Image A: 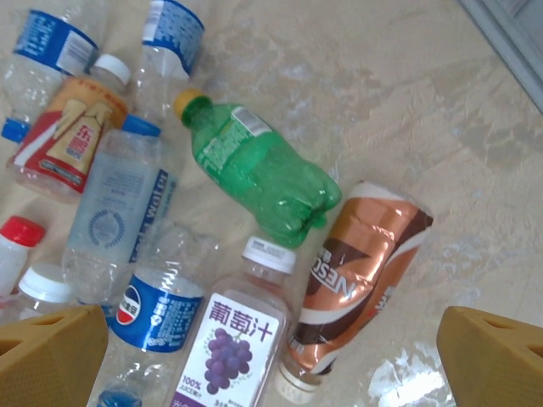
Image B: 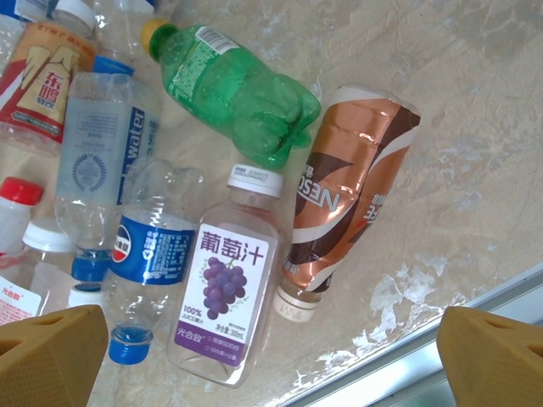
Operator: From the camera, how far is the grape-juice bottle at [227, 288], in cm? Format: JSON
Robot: {"answer_cm": 23.8}
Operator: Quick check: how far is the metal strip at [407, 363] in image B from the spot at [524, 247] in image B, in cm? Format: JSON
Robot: {"answer_cm": 12.1}
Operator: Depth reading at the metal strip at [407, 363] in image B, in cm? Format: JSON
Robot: {"answer_cm": 25.8}
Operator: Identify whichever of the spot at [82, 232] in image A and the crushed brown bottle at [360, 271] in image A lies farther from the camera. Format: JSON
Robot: {"answer": "spot at [82, 232] in image A"}
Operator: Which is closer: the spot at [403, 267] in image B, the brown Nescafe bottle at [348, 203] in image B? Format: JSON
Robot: {"answer": "brown Nescafe bottle at [348, 203] in image B"}
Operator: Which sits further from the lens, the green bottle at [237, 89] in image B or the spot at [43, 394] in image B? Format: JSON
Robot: {"answer": "green bottle at [237, 89] in image B"}
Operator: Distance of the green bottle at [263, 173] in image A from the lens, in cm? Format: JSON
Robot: {"answer_cm": 23.0}
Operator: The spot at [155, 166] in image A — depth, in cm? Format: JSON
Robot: {"answer_cm": 25.6}
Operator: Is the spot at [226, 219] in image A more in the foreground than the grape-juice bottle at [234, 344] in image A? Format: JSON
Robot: {"answer": false}
